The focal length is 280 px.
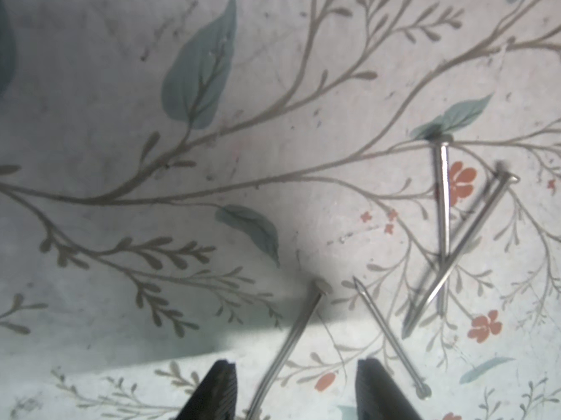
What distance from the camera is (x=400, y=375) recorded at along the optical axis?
0.13 metres

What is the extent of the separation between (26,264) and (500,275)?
16.9cm

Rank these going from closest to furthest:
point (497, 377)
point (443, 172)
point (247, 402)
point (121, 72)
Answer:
point (121, 72) → point (443, 172) → point (247, 402) → point (497, 377)

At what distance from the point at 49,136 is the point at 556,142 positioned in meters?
0.16

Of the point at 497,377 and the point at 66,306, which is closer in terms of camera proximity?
the point at 66,306

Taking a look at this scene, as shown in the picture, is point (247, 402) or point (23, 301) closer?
point (23, 301)

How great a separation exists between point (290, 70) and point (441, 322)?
11.4cm

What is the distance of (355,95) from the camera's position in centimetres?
8.1

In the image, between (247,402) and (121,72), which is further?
(247,402)

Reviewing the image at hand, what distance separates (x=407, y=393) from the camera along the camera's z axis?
0.13 metres

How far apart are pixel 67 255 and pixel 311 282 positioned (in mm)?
76

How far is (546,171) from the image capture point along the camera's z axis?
0.333 feet

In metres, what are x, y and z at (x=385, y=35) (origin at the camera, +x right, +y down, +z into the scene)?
(0.029, -0.045, 0.077)

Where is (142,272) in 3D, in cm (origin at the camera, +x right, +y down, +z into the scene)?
(-4.3, 1.8, 9.0)

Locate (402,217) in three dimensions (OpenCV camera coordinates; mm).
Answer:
(43, 3, 98)

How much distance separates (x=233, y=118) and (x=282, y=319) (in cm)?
6.8

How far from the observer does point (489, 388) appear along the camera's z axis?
0.14 m

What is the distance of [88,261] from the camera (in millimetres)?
86

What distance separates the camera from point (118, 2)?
6.6cm

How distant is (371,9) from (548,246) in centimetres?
11.8

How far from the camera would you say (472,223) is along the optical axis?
104 mm

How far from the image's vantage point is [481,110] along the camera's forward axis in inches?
3.49

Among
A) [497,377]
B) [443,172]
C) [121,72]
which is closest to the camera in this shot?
[121,72]
